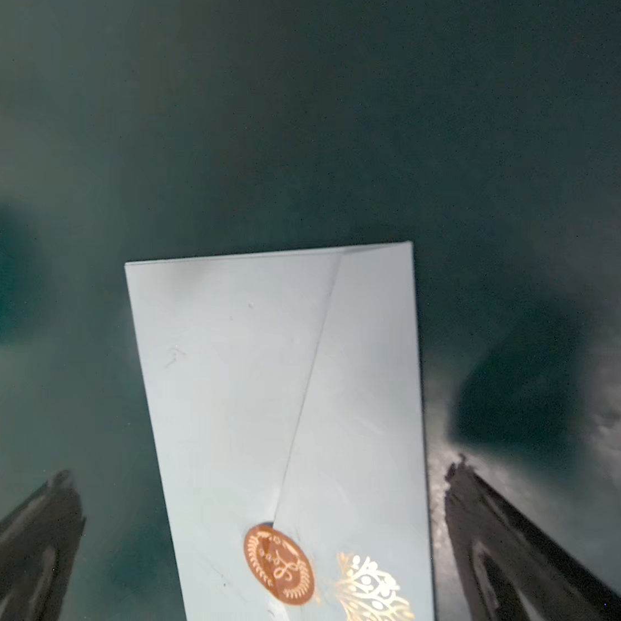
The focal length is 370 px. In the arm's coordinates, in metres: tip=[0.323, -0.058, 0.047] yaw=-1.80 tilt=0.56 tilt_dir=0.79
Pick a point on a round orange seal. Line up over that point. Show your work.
Round orange seal: at (277, 561)
Where the gripper would land: (308, 424)
Gap right in the image ≈ -0.011 m
Gap up in the image ≈ -0.057 m
Image right, in the arm's axes = (cos(yaw), sin(yaw)) = (cos(-1.80), sin(-1.80)) = (-0.227, -0.974)
Image up, in the arm's axes = (-sin(yaw), cos(yaw)) = (0.974, -0.227)
Move = gap right × image right + gap up × image up = -0.011 × (-0.227, -0.974) + (-0.057) × (0.974, -0.227) = (-0.053, 0.024) m
Goal = tip + move = (0.323, -0.058) + (-0.053, 0.024) = (0.270, -0.034) m
Length of the move = √((-0.053)² + 0.024²) = 0.058 m
Lined up before moving (within 0.02 m)? 0.058 ≥ 0.02, so no
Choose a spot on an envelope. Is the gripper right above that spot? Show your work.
Envelope: at (277, 339)
Where the gripper would land: (308, 424)
Gap right in the image ≈ -0.011 m
Gap up in the image ≈ 0.027 m
Image right, in the arm's axes = (cos(yaw), sin(yaw)) = (cos(-1.80), sin(-1.80)) = (-0.227, -0.974)
Image up, in the arm's axes = (-sin(yaw), cos(yaw)) = (0.974, -0.227)
Move = gap right × image right + gap up × image up = -0.011 × (-0.227, -0.974) + 0.027 × (0.974, -0.227) = (0.029, 0.005) m
Goal = tip + move = (0.323, -0.058) + (0.029, 0.005) = (0.352, -0.053) m
Length of the move = √(0.029² + 0.005²) = 0.029 m
Lined up (within 0.02 m)? 0.029 ≥ 0.02, so no
